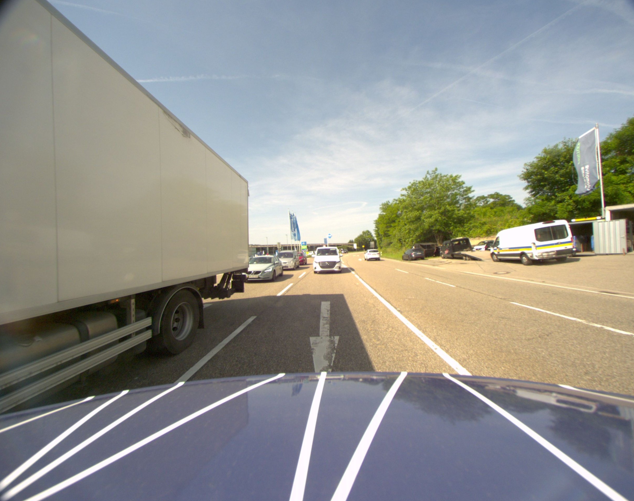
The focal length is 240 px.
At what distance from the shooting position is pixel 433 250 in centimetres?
3069

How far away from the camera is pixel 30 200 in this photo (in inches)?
74.8

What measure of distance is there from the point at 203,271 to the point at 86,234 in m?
2.21

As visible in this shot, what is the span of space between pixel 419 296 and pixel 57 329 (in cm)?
853

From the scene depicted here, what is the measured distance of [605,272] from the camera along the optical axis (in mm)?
10367

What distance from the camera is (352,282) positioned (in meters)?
12.2

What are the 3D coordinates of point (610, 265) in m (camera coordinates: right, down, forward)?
(14.78, 0.75, 11.46)

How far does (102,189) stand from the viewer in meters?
2.49

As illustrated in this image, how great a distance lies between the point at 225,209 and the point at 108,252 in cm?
305

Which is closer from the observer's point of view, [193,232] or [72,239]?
[72,239]

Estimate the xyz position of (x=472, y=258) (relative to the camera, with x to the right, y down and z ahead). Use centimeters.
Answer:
(1448, 77, 2151)

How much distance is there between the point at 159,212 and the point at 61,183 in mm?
1206

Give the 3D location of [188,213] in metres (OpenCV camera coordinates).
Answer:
(-2.11, -0.61, 3.99)

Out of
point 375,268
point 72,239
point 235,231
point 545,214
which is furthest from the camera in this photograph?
point 545,214

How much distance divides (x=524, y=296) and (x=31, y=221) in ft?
37.0

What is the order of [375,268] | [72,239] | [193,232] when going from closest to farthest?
[72,239] → [193,232] → [375,268]

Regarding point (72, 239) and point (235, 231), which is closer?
point (72, 239)

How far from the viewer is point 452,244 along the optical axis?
25012mm

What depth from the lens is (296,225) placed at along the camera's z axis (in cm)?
5124

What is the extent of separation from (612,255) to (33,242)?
22.3 m

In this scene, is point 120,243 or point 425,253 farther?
point 425,253

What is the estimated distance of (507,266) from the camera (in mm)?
16067

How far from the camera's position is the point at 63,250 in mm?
2126
